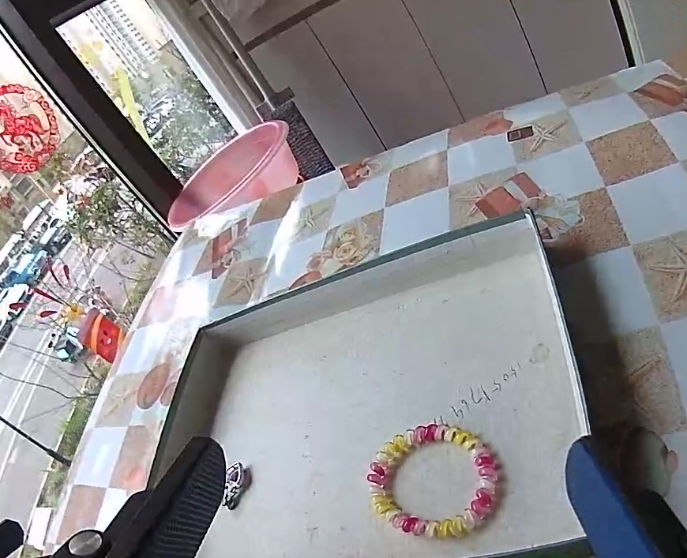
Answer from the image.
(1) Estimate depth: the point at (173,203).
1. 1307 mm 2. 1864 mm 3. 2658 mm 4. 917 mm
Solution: 1. 1307 mm
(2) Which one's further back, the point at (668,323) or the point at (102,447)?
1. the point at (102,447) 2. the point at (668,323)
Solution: 1. the point at (102,447)
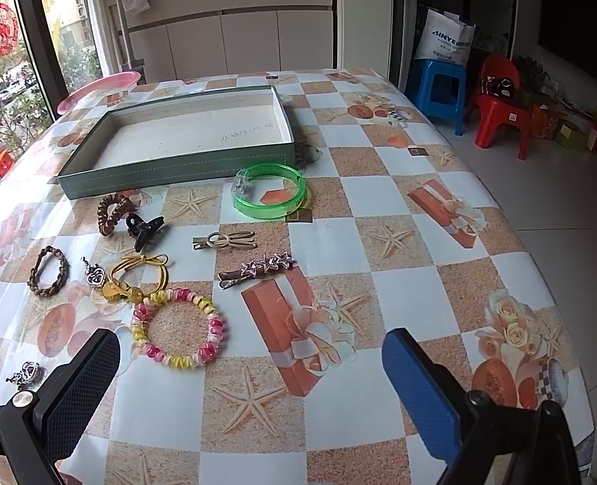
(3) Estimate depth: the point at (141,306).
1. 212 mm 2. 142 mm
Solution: 1. 212 mm
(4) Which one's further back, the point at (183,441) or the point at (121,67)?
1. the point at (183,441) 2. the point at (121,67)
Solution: 2. the point at (121,67)
